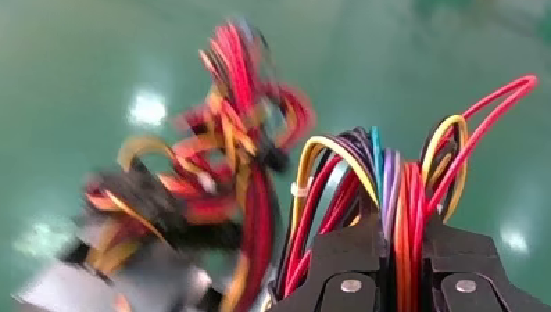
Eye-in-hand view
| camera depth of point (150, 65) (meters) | 2.44 |
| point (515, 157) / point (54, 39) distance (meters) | 1.90 |
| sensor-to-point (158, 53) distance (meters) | 2.53 |
